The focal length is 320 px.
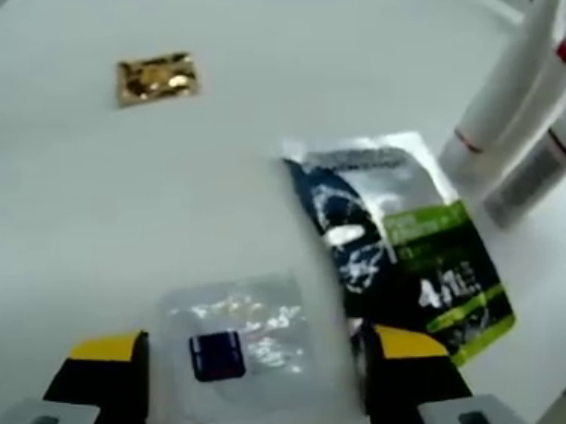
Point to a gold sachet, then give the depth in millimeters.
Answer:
[155,78], 217 millimeters

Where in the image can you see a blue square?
(217, 357)

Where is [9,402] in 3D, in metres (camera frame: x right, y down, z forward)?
(-0.125, 0.095, 0.088)

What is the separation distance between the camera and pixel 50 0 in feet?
0.97

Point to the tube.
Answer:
(511, 68)

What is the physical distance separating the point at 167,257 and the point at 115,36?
24.3cm

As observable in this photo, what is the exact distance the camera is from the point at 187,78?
222 millimetres

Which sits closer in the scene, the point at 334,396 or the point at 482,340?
the point at 334,396

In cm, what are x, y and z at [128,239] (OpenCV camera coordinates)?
(-7.8, 1.5, 14.8)

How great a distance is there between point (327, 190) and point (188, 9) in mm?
271

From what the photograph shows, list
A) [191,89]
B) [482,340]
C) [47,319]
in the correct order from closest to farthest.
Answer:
[47,319] → [482,340] → [191,89]

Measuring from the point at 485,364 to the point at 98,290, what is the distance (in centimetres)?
21.5

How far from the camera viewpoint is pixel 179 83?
0.22m

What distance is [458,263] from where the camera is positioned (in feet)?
0.56

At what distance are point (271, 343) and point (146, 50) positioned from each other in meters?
0.25

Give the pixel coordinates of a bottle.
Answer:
[548,151]

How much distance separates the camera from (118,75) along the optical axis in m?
0.21

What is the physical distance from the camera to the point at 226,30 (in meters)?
0.27

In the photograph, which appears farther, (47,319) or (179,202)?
(179,202)

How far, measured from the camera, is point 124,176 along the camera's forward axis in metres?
0.17

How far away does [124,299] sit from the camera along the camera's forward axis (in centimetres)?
13.2
